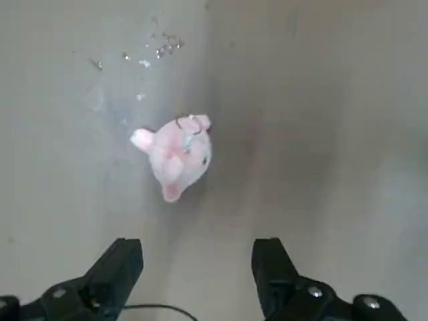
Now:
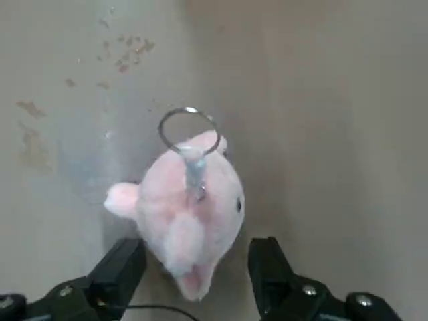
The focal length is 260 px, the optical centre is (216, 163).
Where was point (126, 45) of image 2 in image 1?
[166, 40]
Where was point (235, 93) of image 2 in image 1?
[228, 91]
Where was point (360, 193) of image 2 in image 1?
[287, 175]
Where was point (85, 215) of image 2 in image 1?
[117, 142]
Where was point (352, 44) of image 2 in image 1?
[317, 78]
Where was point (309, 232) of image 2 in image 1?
[248, 189]
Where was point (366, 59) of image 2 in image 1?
[322, 90]
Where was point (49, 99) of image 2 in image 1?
[109, 63]
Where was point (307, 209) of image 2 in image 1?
[251, 175]
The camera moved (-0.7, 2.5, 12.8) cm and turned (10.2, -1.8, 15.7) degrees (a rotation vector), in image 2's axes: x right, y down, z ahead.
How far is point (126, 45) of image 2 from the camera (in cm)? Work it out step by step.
Same point in image 1: (166, 40)
Lens distortion: small
Corrected for the turn = (166, 40) rotated by (-10.2, 1.8, -15.7) degrees = (154, 108)
Parallax in y = 108 - 45 = 63 px
Pixels from centre = 108 - 163 = -55 px
Depth = (focal length × move down - pixels from centre × move ahead) / parallax = (260 × 2.5 - (-55) × 12.8) / 63 = (650 - (-704)) / 63 = 1354 / 63 = 21.5 cm
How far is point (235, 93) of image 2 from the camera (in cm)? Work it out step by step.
Same point in image 1: (228, 91)
Lens distortion: small
Corrected for the turn = (228, 91) rotated by (-10.2, 1.8, -15.7) degrees = (222, 137)
Parallax in y = 137 - 93 = 44 px
Pixels from centre = 137 - 163 = -26 px
Depth = (focal length × move down - pixels from centre × move ahead) / parallax = (260 × 2.5 - (-26) × 12.8) / 44 = (650 - (-332.8)) / 44 = 982.8 / 44 = 22.3 cm
